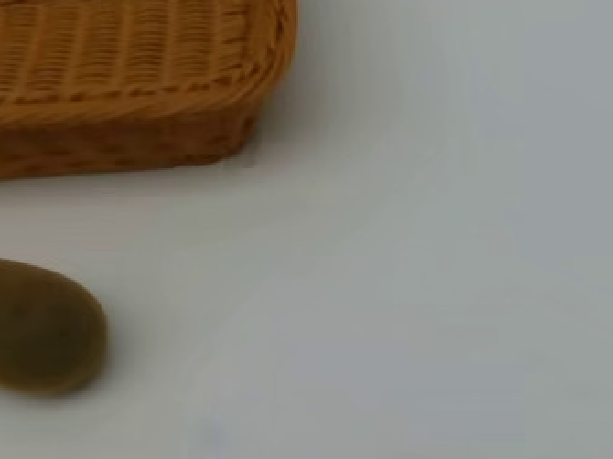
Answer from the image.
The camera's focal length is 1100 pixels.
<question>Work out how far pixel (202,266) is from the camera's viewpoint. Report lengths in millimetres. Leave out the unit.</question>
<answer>509</answer>
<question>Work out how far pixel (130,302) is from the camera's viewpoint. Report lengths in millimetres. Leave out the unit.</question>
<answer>500</answer>
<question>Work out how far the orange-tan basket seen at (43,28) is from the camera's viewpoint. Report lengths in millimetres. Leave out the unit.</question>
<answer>647</answer>
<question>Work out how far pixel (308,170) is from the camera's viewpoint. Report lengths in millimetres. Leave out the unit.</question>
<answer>545</answer>
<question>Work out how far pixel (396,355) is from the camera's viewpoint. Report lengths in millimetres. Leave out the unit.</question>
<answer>458</answer>
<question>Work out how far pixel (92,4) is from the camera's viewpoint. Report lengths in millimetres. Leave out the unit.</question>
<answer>659</answer>
